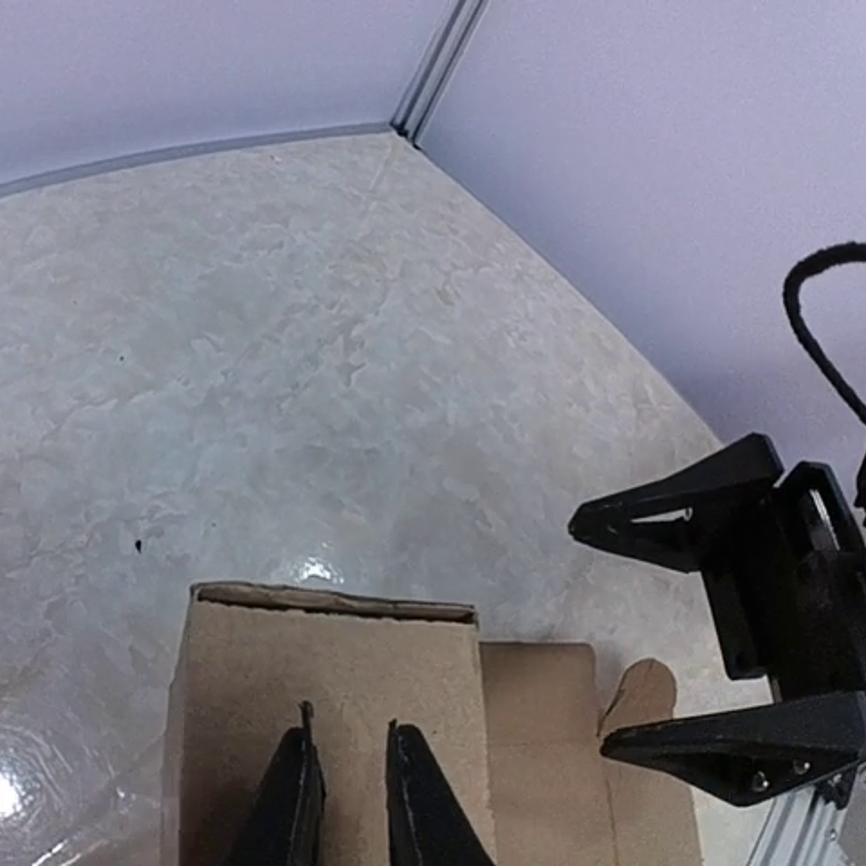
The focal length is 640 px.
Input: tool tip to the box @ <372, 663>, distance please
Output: Approximately 2.4 cm
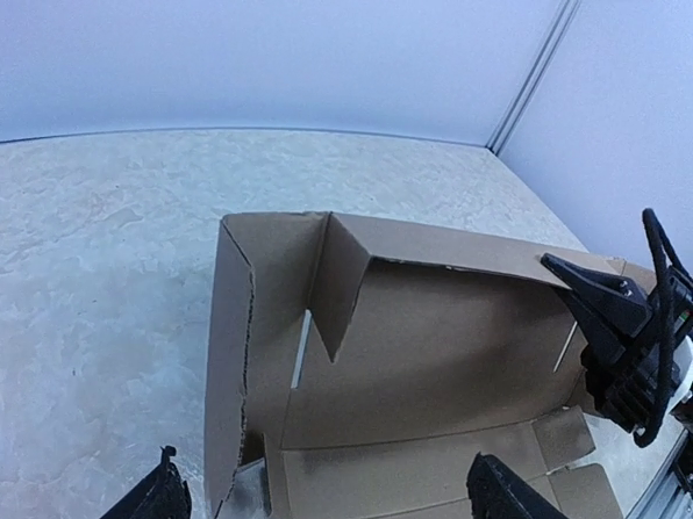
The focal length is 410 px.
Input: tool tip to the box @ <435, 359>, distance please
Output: Approximately 19.9 cm
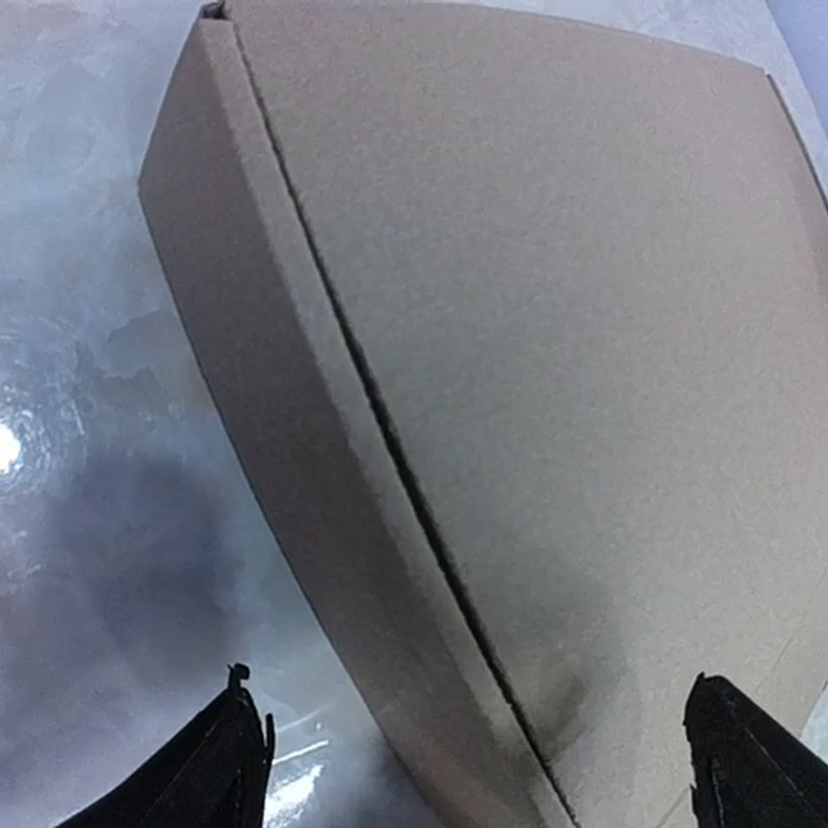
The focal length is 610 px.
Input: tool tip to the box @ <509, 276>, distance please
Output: Approximately 7.5 cm
